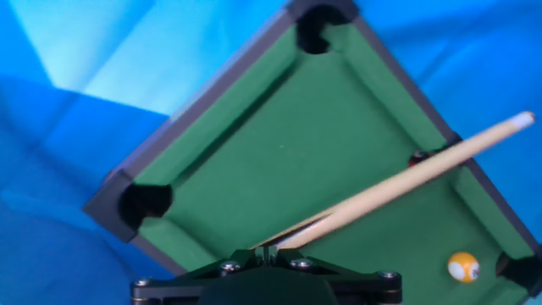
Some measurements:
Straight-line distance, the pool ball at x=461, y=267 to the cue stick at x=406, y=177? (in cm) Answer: 11.0
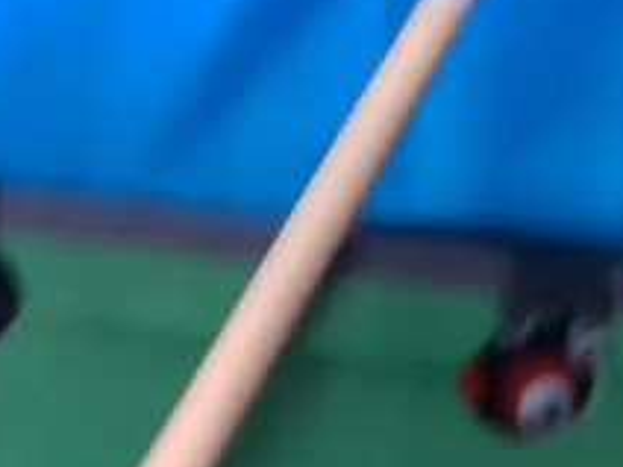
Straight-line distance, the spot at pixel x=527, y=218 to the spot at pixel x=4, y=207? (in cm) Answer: 15.9
